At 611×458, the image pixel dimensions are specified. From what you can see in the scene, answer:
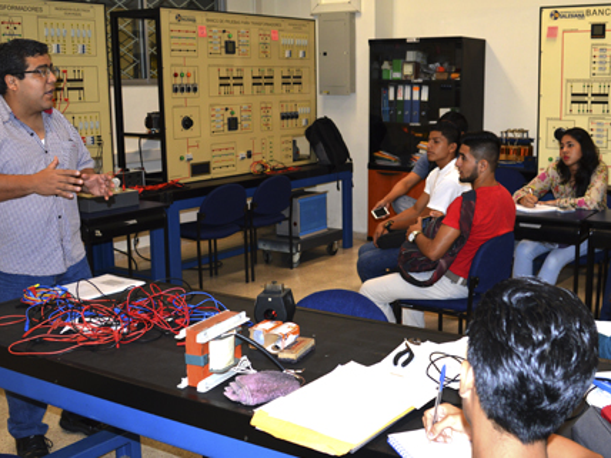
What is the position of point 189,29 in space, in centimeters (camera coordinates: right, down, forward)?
(-93, -161, 584)

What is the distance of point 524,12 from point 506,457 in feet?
19.9

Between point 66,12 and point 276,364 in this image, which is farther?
point 66,12

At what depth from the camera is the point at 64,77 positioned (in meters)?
5.25

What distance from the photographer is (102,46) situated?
547 cm

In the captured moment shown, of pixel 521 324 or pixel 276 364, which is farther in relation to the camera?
pixel 276 364

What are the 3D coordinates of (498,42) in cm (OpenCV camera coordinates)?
(183, -177, 665)

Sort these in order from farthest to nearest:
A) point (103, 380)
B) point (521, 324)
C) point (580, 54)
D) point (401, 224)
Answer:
point (580, 54) > point (401, 224) > point (103, 380) > point (521, 324)

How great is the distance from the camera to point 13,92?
2.91m

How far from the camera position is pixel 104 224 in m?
4.47

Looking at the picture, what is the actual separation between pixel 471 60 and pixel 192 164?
2719mm

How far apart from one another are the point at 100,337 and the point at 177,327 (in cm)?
23

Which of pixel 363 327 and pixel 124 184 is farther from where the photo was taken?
pixel 124 184

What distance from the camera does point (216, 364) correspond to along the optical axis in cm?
182

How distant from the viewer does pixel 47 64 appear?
115 inches

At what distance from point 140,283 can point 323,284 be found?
10.1 ft

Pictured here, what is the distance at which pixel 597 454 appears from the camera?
1.36 m

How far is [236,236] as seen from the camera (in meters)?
7.41

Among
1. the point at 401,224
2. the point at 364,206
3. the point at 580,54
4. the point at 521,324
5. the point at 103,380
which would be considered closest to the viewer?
the point at 521,324

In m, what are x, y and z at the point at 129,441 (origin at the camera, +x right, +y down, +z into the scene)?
(-0.67, 0.81, 2.79)

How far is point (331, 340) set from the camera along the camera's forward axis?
2.11 metres

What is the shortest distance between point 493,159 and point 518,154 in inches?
111

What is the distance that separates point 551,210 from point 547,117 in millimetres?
1996
